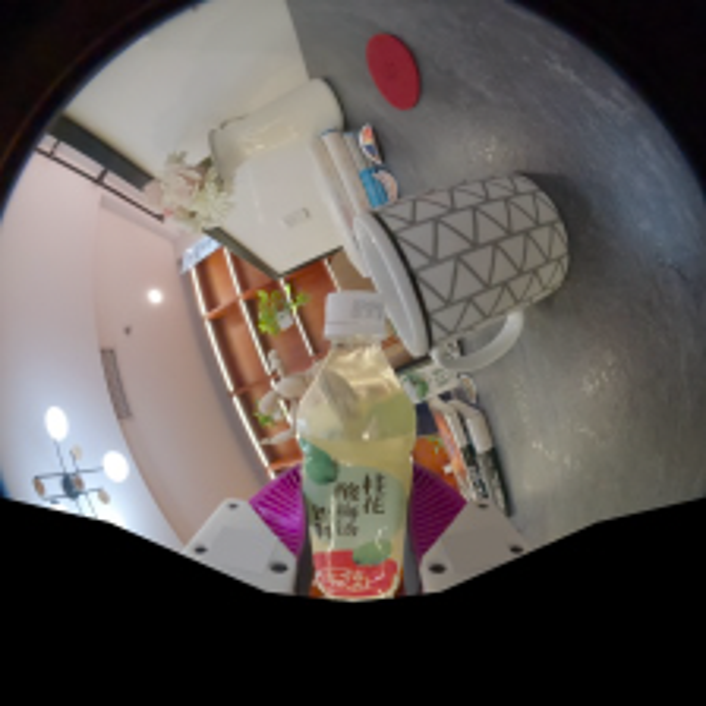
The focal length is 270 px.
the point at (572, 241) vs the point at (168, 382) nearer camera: the point at (572, 241)
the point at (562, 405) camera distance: 15.7 cm
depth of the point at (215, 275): 259.8 cm
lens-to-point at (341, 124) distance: 33.6 cm
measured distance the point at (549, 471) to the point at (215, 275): 306.9 cm
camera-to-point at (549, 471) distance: 19.7 cm
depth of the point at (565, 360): 14.0 cm
